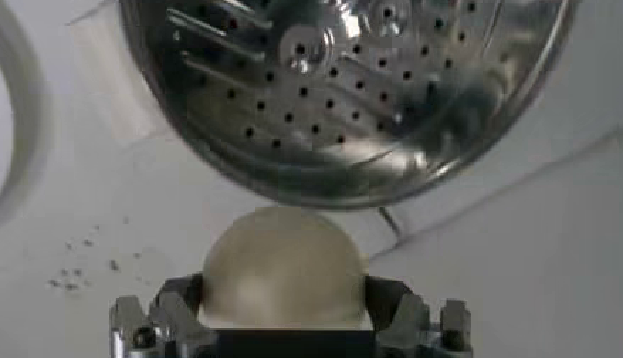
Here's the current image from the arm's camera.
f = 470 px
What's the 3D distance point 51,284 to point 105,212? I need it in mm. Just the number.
113
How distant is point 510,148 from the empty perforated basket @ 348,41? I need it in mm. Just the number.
358
